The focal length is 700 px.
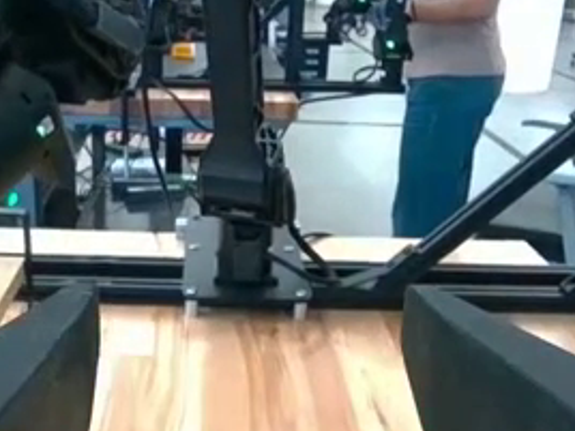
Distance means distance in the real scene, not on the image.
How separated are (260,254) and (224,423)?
0.200 meters

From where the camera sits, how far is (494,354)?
8.5 centimetres

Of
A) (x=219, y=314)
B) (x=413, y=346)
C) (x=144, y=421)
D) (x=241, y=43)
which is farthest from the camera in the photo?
(x=219, y=314)

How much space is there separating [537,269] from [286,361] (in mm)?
325

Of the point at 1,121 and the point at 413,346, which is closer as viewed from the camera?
the point at 413,346

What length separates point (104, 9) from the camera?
251mm

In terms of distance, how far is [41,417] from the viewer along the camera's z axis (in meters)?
0.073

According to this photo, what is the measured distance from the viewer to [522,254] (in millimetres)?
844

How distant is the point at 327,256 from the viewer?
82.0 centimetres

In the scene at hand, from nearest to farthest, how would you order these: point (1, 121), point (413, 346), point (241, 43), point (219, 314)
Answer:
1. point (413, 346)
2. point (1, 121)
3. point (241, 43)
4. point (219, 314)

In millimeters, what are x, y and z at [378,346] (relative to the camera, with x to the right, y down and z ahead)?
(81, 120, 656)

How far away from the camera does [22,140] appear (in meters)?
0.243

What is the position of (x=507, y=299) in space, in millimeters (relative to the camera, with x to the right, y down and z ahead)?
(218, 83, 732)

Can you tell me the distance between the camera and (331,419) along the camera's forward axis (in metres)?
0.551

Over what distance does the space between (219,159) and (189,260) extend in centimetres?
14.3

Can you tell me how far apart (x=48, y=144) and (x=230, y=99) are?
1.198ft

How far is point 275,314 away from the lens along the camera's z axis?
0.696 meters

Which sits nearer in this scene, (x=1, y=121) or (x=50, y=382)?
(x=50, y=382)

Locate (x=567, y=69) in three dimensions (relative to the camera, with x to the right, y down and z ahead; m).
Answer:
(1.945, -1.030, 5.119)

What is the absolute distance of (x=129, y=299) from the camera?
2.260ft

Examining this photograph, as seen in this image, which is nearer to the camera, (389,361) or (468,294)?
(389,361)
